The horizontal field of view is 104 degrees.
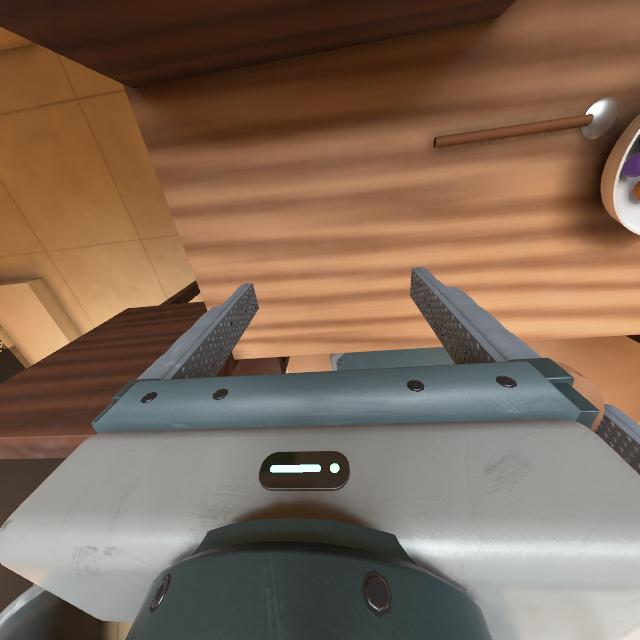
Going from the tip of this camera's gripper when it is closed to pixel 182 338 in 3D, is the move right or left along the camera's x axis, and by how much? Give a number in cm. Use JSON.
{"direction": "left", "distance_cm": 8.4}

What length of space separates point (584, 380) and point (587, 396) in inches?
0.49

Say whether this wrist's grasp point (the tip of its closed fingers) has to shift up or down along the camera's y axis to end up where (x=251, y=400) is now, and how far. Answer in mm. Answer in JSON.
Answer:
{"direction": "down", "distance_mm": 49}

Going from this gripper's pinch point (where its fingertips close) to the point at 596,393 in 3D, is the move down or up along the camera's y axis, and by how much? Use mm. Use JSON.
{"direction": "down", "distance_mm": 63}

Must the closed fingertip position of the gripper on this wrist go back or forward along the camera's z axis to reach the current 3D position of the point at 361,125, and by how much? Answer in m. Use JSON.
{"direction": "forward", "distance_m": 0.113}

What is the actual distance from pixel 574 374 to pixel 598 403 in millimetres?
28

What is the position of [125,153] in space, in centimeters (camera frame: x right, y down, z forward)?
(-76.6, -65.6, 97.3)

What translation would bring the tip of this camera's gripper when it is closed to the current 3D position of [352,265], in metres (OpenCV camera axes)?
(0.045, -0.064, 0.202)

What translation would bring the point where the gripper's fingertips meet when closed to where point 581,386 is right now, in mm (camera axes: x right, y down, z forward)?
(123, 59, -82)

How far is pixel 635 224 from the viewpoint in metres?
0.327

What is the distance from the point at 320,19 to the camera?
232mm

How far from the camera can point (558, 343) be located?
1.252m

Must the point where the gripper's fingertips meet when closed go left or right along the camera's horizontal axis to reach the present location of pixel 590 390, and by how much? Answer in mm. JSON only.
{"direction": "right", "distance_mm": 128}

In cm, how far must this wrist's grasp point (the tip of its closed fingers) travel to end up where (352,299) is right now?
23.7

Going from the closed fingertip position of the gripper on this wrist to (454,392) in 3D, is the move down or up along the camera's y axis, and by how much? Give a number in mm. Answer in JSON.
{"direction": "down", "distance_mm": 45}

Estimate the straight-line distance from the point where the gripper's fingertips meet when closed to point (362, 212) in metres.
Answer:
0.218

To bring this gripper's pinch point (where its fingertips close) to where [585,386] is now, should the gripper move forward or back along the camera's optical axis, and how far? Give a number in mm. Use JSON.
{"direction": "back", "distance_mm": 82}

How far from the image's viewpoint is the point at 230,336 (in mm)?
160

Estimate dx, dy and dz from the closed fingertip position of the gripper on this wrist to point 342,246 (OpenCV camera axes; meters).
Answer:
(0.027, -0.092, 0.188)
